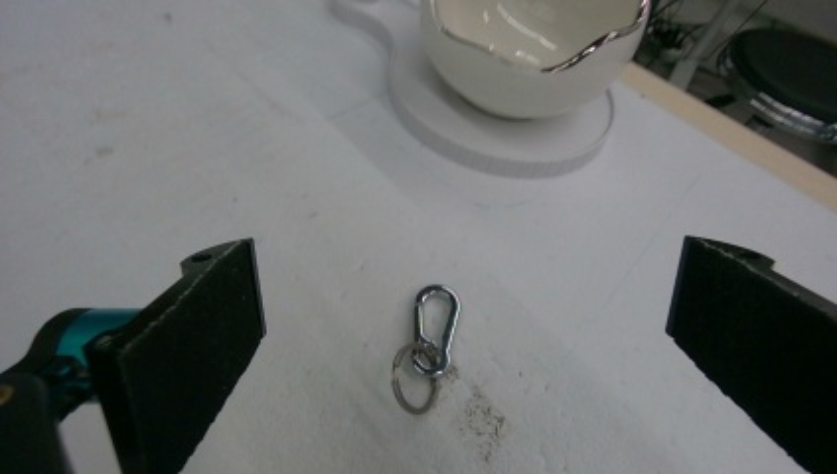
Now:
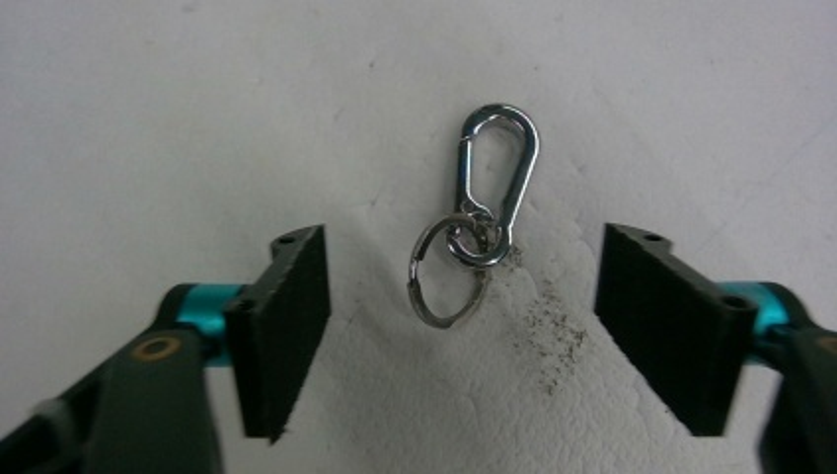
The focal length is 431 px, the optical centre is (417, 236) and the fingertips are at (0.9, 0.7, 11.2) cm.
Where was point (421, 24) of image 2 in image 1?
[389, 245]
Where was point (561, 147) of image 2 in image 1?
[474, 307]
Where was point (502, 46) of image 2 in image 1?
[435, 254]
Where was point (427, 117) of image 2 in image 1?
[395, 294]
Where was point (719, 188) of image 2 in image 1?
[568, 325]
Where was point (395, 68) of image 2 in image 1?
[376, 268]
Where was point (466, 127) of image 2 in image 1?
[418, 297]
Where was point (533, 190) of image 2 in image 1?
[461, 332]
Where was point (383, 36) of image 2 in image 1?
[368, 252]
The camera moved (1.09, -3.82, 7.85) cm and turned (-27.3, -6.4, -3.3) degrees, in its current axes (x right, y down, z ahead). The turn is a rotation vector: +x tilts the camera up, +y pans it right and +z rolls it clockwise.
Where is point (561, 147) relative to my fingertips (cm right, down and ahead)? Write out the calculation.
Same point in image 1: (474, 307)
Lens distortion: small
Corrected for the turn = (474, 307) rotated by (27.3, 6.4, 3.3) degrees = (530, 101)
Disparity in y = 101 − 147 = -46 px
Pixels from centre = 101 − 236 = -135 px
Depth = (focal length × move down − pixels from centre × move ahead) / disparity = (431 × (-3.82) − (-135) × 7.85) / (-46) = (-1646.42 − (-1059.75)) / (-46) = -586.67 / (-46) = 12.8 cm
Right of the camera = (x − centre x) × depth / focal length = (561 − 417) × 12.8 / 431 = 4.3 cm
Down from the camera = (y − centre y) × depth / focal length = (147 − 236) × 12.8 / 431 = -2.6 cm
Offset = (right, down, depth) − fingertips = (4.3, -2.6, 12.8) − (0.9, 0.7, 11.2) = (3.4, -3.3, 1.6) cm
If I closed now, would that point be between the fingertips? no
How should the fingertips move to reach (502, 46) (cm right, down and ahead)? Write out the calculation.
Same point in image 1: (435, 254)
Lens distortion: small
Corrected for the turn = (435, 254) rotated by (27.3, 6.4, 3.3) degrees = (494, 37)
Disparity in y = 37 − 46 = -9 px, too small to triangulate
Estimated depth ≈ 12.8 cm
Right of the camera = (x − centre x) × depth / focal length = (502 − 417) × 12.8 / 431 = 2.5 cm
Down from the camera = (y − centre y) × depth / focal length = (46 − 236) × 12.8 / 431 = -5.6 cm
Offset = (right, down, depth) − fingertips = (2.5, -5.6, 12.8) − (0.9, 0.7, 11.2) = (1.6, -6.3, 1.6) cm
If I closed now, would that point be between the fingertips? no
